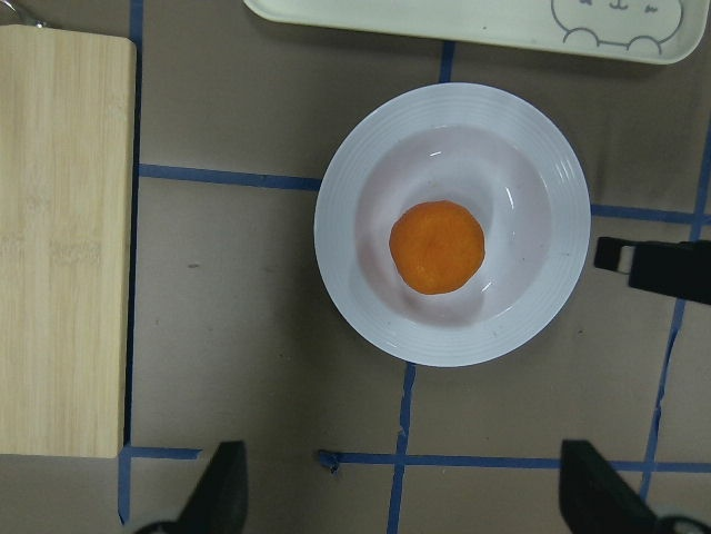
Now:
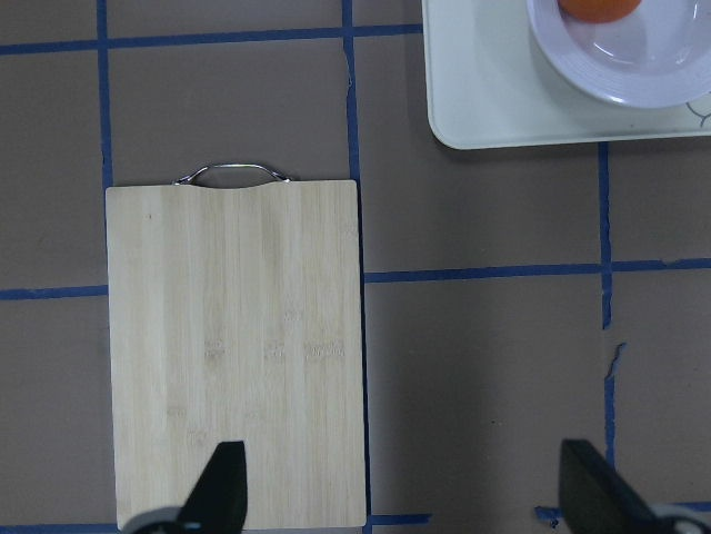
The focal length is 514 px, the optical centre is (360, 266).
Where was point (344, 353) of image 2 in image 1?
[102, 258]
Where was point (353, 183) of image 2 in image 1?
[128, 42]
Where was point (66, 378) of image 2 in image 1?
out of view
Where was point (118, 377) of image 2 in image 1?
out of view
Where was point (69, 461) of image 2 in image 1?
out of view
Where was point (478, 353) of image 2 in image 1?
[269, 276]
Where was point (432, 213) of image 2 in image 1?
[229, 98]
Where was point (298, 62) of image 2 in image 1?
out of view
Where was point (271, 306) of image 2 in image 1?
[8, 189]
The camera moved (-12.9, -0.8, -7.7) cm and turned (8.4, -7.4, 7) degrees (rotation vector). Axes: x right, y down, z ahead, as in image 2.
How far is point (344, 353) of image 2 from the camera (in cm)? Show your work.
Match in image 1: (102, 258)
Lens distortion: small
Without the rotation = (102, 258) rotated by (-8.4, 7.4, -7) degrees = (183, 358)
Shift in x = 183 - 344 = -161 px
Pixels from centre = 183 - 360 = -177 px
Depth = (focal length · move right - pixels from centre · move ahead) / shift = (514 · (-12.9) - (-177) · (-7.7)) / (-161) = (-6630.6 - 1362.9) / (-161) = -7993.5 / (-161) = 49.6 cm
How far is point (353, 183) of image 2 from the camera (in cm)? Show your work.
Match in image 1: (128, 42)
Lens distortion: small
Without the rotation = (128, 42) rotated by (-8.4, 7.4, -7) degrees = (194, 158)
Shift in x = 194 - 353 = -159 px
Pixels from centre = 194 - 360 = -166 px
Depth = (focal length · move right - pixels from centre · move ahead) / shift = (514 · (-12.9) - (-166) · (-7.7)) / (-159) = (-6630.6 - 1278.2) / (-159) = -7908.8 / (-159) = 49.7 cm
